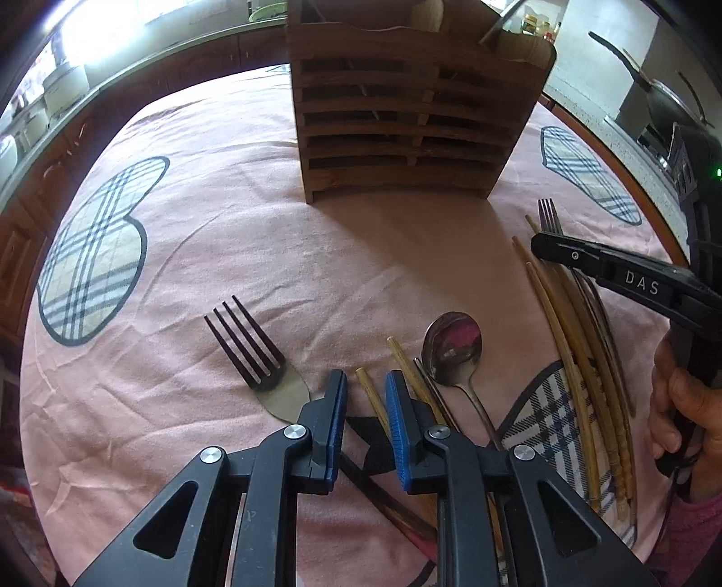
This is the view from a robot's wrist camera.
* **point (428, 395) z distance from camera:** 129 millimeters
* **depth of point (227, 318):** 137 millimeters
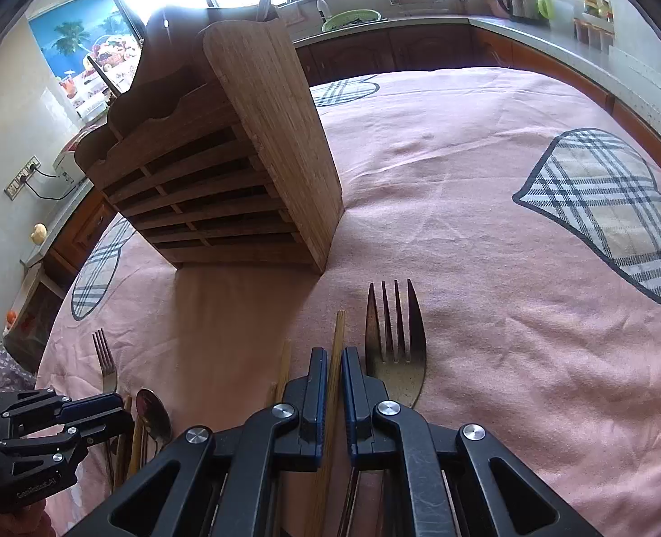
* **point (231, 427) z distance from camera:** 106 millimeters
* **depth of point (449, 173):** 160 millimeters
